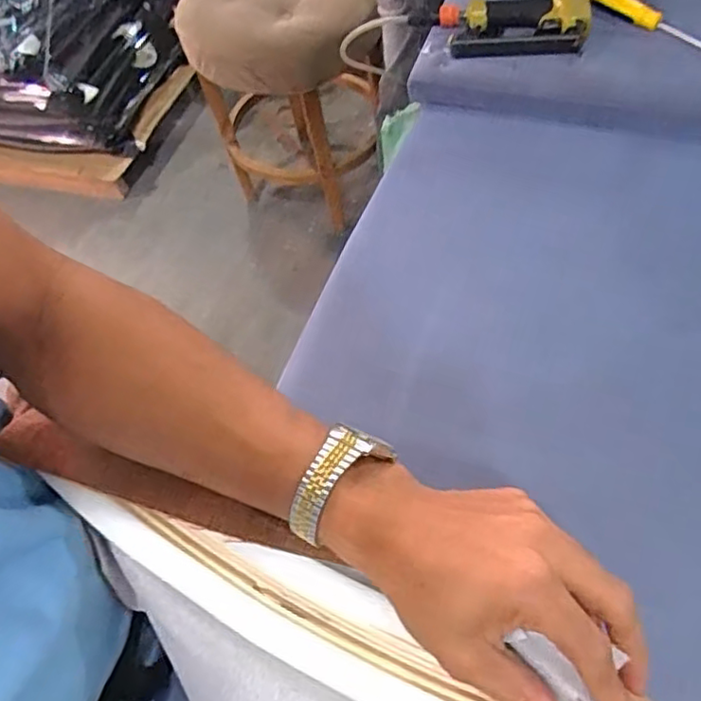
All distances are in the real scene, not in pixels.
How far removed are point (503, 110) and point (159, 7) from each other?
1.630 metres

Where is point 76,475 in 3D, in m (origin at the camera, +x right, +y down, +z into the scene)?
(-0.152, 0.068, 0.373)

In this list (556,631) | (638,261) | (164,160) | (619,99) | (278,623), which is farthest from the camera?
(164,160)

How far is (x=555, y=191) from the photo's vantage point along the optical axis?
0.716m

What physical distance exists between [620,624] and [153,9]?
7.214 ft

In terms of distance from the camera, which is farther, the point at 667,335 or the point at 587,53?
the point at 587,53

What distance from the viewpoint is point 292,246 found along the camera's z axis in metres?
1.822

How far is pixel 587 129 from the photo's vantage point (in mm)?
749

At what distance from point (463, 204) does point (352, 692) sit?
555 millimetres

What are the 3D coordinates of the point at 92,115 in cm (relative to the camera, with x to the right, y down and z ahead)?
(-72.7, -67.3, 177.1)

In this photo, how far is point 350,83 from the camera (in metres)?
1.716

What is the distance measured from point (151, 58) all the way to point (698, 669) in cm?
212.6

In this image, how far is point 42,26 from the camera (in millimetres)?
1608

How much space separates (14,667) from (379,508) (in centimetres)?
18.3

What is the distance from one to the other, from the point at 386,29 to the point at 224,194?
3.122 ft

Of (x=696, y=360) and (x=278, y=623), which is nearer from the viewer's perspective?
(x=278, y=623)

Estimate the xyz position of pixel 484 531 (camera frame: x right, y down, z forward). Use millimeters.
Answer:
(63, 83, 288)

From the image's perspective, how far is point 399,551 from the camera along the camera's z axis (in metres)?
0.296

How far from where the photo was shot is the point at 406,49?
42.75 inches

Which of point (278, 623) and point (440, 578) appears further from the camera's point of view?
point (278, 623)

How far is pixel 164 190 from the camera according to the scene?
1.906 metres

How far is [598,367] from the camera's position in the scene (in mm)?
565

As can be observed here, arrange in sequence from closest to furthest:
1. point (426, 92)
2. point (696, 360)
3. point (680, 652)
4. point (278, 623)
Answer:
point (278, 623), point (680, 652), point (696, 360), point (426, 92)
